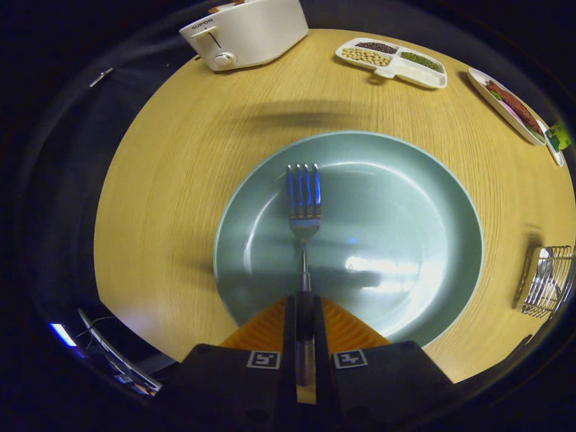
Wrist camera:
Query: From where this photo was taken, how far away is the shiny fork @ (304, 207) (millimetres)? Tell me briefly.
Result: The shiny fork @ (304, 207) sits about 145 millimeters away.
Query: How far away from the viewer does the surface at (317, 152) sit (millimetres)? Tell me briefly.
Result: Around 146 millimeters.
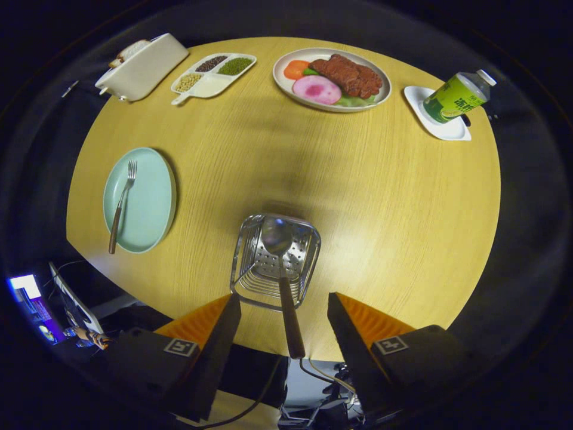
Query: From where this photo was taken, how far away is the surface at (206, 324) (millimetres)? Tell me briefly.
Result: The surface at (206, 324) sits about 90 millimeters away.
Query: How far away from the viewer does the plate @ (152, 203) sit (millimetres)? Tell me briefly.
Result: Around 286 millimeters.
